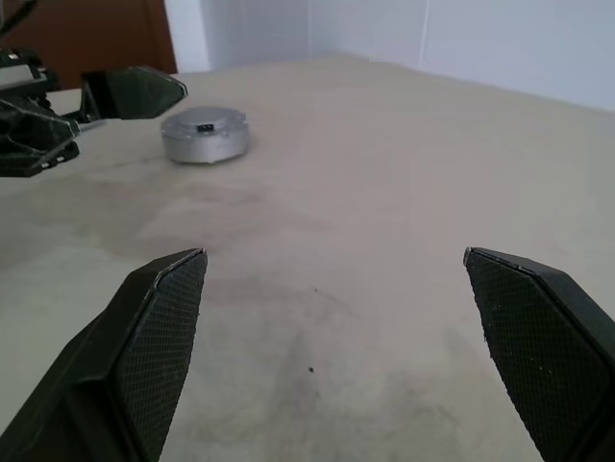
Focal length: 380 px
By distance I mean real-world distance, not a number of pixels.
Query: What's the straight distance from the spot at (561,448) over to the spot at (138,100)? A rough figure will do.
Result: 24 cm
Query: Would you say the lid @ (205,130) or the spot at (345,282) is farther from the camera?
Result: the lid @ (205,130)
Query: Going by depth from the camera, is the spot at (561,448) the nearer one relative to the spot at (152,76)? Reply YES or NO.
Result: YES
